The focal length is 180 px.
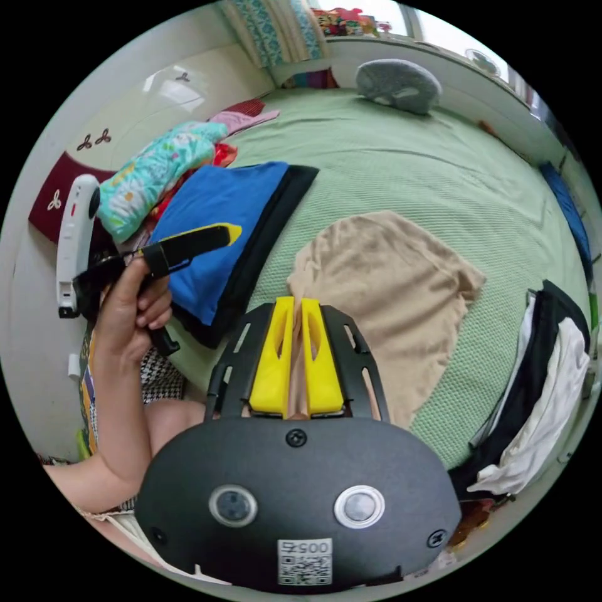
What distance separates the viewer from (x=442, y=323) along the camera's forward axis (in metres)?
0.224

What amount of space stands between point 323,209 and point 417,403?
0.383 meters

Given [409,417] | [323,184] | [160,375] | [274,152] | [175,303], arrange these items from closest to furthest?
1. [409,417]
2. [175,303]
3. [323,184]
4. [274,152]
5. [160,375]

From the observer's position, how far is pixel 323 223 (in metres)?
0.313

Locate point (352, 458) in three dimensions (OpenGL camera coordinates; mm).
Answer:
(15, -47, -40)

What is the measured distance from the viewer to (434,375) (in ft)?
0.693

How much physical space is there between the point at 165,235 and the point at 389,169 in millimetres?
535

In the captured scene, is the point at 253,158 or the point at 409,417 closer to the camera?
the point at 409,417

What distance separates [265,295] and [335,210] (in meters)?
0.214

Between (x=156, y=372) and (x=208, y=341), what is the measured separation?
2.107ft

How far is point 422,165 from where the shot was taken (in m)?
0.308

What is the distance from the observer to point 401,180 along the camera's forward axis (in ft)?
1.004

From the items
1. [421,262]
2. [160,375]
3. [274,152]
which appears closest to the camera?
[421,262]

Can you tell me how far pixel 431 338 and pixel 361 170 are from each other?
39.3 centimetres

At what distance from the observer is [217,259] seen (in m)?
0.263

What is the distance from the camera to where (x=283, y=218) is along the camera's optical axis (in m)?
0.317

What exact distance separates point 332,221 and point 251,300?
21.3 cm

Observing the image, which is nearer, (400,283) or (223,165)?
(400,283)

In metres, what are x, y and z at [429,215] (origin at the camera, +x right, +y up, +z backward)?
(0.254, 0.178, -0.271)

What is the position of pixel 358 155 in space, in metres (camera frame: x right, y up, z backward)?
(0.148, 0.397, -0.353)

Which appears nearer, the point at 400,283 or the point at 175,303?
the point at 400,283

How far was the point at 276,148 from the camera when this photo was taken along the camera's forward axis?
45.1cm

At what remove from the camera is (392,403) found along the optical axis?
21.6 centimetres
